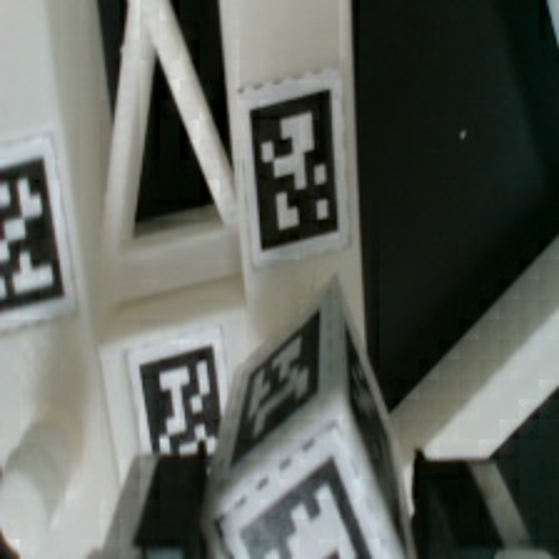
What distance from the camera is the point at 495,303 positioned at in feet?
0.680

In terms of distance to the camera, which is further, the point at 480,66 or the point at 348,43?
the point at 480,66

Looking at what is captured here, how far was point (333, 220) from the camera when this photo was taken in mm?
99

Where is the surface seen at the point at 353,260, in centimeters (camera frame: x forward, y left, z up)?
(10.1, -1.8, 0.2)

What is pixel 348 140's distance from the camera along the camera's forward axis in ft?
0.317

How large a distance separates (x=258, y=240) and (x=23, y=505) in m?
0.064

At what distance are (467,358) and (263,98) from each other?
0.143m

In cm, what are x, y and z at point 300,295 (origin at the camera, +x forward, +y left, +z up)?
(10.2, -0.4, -0.3)

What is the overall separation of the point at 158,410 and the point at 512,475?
205 millimetres

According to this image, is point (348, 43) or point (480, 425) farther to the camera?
point (480, 425)

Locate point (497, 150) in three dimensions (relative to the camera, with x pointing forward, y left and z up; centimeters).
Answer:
(19.5, -10.6, 3.4)

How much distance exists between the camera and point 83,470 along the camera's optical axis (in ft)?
0.352

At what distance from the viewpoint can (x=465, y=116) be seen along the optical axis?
0.192 m

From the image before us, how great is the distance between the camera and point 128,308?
0.107m

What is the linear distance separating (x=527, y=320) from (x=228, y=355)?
14.7 cm

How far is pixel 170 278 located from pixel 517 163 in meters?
0.175

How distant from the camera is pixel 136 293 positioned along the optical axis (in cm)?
10.9

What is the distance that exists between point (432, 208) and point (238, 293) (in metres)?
0.130

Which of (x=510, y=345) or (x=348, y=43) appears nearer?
(x=348, y=43)

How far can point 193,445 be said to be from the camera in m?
0.108

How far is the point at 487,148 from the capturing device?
0.195 m
